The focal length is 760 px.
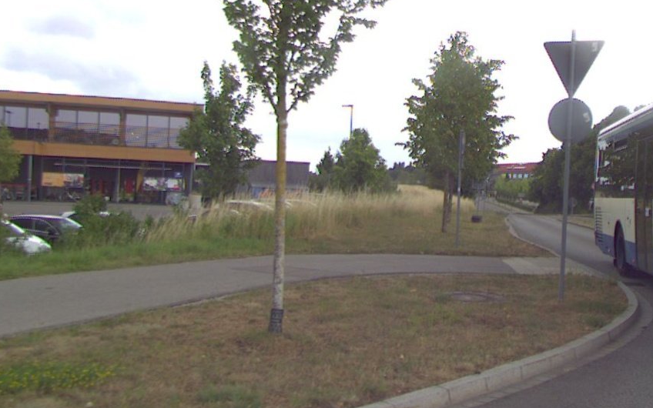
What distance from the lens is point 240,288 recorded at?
401 inches

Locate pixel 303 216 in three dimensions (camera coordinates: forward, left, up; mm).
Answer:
(18625, 551, -298)

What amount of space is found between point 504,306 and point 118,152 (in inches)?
2108

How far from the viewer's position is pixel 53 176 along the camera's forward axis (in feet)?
193

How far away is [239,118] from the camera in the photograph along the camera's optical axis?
27.6 metres

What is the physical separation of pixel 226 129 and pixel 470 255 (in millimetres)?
11865

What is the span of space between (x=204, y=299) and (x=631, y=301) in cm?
539

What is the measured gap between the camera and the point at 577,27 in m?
9.89

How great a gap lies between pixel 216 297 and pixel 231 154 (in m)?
16.8

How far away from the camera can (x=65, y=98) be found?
61.9 meters

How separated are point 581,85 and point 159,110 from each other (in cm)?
5861

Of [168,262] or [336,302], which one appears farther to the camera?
[168,262]

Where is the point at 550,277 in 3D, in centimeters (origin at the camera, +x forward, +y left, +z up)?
(1230, -368, -117)

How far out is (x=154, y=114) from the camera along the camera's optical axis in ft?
216

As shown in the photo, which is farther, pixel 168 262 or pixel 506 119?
pixel 506 119

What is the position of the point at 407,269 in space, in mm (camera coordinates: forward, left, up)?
(13239, -1422, -1086)

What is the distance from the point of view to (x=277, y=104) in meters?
6.88

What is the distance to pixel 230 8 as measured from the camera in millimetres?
6636

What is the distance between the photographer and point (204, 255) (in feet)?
47.9

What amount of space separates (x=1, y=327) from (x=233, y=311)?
2.23 meters

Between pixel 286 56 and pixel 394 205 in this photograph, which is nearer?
pixel 286 56

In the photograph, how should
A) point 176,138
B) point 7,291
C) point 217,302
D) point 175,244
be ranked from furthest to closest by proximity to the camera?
1. point 176,138
2. point 175,244
3. point 7,291
4. point 217,302

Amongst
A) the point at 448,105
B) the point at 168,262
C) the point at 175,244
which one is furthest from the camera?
the point at 448,105
